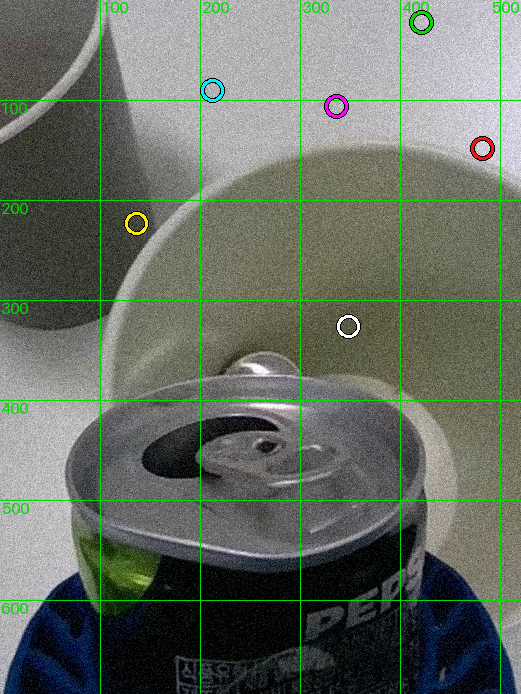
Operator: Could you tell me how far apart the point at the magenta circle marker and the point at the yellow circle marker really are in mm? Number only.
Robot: 231
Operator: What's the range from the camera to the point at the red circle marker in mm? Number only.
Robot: 576
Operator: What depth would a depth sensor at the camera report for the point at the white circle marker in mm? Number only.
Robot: 416
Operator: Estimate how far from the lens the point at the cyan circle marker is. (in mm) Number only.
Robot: 608
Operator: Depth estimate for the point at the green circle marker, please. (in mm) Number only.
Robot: 642
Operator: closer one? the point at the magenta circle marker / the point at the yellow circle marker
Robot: point at the yellow circle marker
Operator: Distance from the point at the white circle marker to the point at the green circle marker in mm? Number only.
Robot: 388
